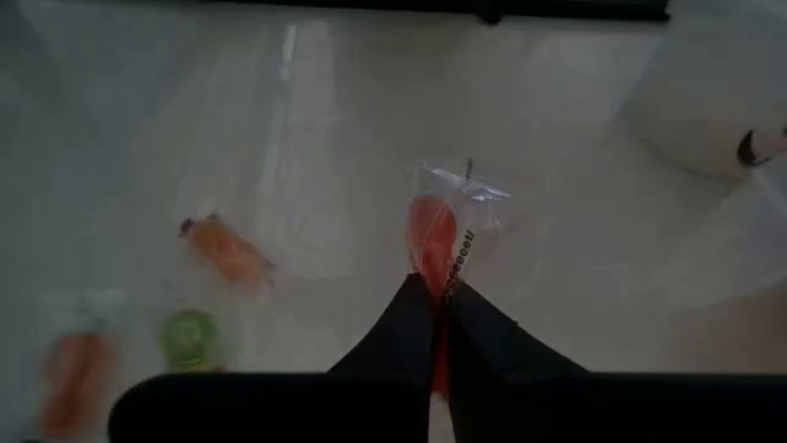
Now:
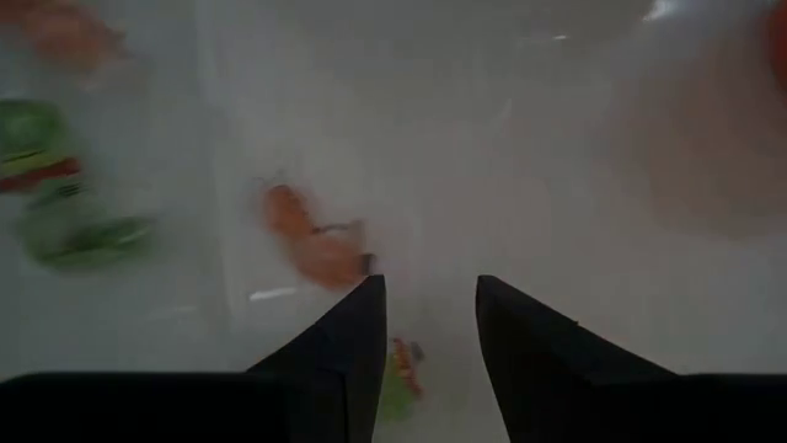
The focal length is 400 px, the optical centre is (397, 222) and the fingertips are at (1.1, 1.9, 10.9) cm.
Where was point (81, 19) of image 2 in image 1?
[252, 252]
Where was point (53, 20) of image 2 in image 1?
[237, 256]
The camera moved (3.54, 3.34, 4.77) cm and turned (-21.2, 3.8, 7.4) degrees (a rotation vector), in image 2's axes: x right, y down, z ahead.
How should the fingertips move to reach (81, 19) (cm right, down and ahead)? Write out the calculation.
Same point in image 1: (252, 252)
Lens distortion: small
Without the rotation = (252, 252) rotated by (21.2, -3.8, -7.4) degrees = (211, 122)
Parallax in x = 211 - 81 = 130 px
Pixels from centre = 211 - 397 = -186 px
Depth = (focal length × move right - pixels from centre × move ahead) / parallax = (400 × 3.54 - (-186) × 4.77) / 130 = (1416 - (-887.22)) / 130 = 2303.22 / 130 = 17.7 cm
Right of the camera ≈ -14.2 cm
Down from the camera ≈ -9.1 cm
From the fingertips = (right, down, depth) - fingertips = (-14.2, -9.1, 17.7) - (1.1, 1.9, 10.9) = (-15.3, -11.0, 6.8) cm
Would closing now pinch that exact spot? no
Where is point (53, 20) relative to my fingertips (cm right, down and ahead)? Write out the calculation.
Same point in image 1: (237, 256)
Lens distortion: small
Without the rotation = (237, 256) rotated by (21.2, -3.8, -7.4) degrees = (196, 128)
Parallax in x = 196 - 53 = 143 px
Pixels from centre = 196 - 397 = -201 px
Depth = (focal length × move right - pixels from centre × move ahead) / parallax = (400 × 3.54 - (-201) × 4.77) / 143 = (1416 - (-958.77)) / 143 = 2374.77 / 143 = 16.6 cm
Right of the camera ≈ -14.5 cm
Down from the camera ≈ -8.5 cm
From the fingertips = (right, down, depth) - fingertips = (-14.5, -8.5, 16.6) - (1.1, 1.9, 10.9) = (-15.6, -10.4, 5.7) cm
Would closing now pinch that exact spot? no
